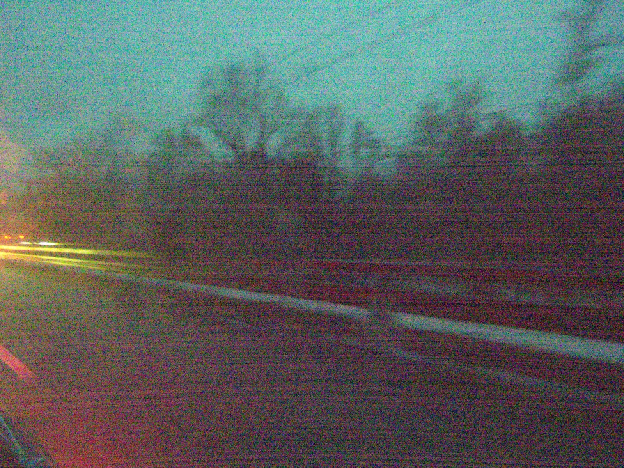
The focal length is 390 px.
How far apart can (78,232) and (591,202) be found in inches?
2931

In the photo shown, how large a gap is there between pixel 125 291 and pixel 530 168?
47.1 m

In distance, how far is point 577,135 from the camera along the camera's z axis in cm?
2654

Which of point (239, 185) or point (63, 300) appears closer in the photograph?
point (63, 300)

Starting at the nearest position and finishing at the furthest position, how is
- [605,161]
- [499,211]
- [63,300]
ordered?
1. [63,300]
2. [605,161]
3. [499,211]

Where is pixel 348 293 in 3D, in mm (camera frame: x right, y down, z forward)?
(2222, 3481, 23583)

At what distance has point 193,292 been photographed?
1102 centimetres

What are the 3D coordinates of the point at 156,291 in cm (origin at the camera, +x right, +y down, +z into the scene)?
(-439, 159, 1106)

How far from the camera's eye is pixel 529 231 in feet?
57.7

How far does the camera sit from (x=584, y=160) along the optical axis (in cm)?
2627

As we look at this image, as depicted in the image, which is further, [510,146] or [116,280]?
[510,146]

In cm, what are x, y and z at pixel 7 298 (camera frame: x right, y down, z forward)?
(-798, 165, 1025)

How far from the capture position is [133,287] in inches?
464

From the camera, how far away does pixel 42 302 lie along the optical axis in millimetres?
9447

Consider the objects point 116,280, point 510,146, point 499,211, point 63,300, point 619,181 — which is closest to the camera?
point 63,300

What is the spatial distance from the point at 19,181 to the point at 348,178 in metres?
31.5

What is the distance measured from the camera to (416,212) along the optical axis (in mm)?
24834

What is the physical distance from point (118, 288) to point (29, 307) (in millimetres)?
2703

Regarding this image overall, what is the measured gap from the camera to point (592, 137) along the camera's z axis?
26.3 meters

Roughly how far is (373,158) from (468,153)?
16808mm

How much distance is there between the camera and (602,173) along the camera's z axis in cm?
2532

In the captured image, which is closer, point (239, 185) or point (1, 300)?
point (1, 300)

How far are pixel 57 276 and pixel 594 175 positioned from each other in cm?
3086
